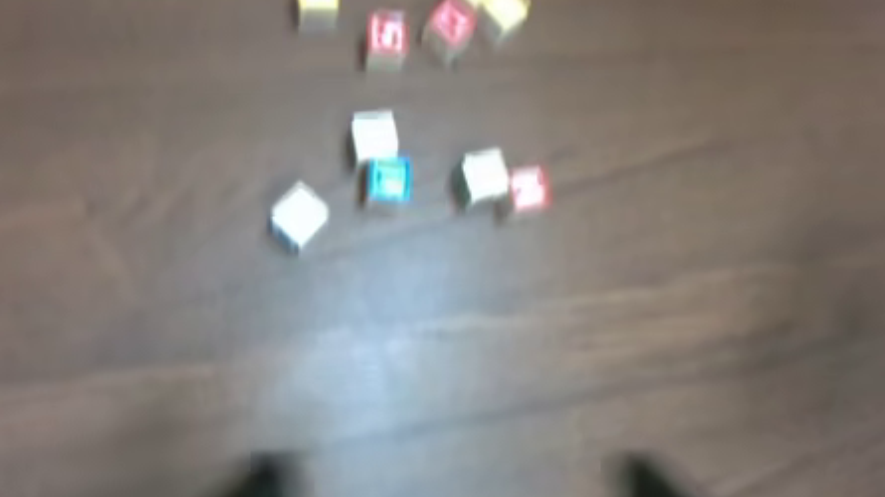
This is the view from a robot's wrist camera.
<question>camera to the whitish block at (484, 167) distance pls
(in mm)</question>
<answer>Approximately 493 millimeters</answer>
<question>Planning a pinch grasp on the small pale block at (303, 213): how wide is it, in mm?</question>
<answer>Approximately 39 millimeters</answer>
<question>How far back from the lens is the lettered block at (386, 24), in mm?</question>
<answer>Approximately 500 millimeters</answer>
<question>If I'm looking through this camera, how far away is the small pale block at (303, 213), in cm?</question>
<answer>Approximately 45.0 centimeters</answer>
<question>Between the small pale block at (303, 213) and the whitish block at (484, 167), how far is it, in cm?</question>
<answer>Approximately 14.0 centimeters</answer>
